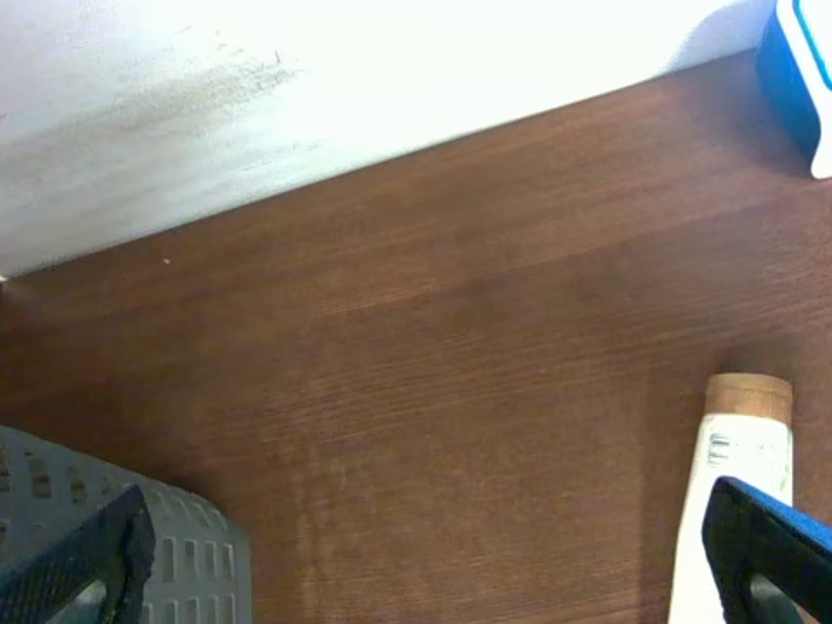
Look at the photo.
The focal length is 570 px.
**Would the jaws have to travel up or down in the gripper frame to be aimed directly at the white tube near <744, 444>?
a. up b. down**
b

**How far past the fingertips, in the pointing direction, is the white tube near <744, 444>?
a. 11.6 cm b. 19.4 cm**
b

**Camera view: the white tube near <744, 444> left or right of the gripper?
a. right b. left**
a

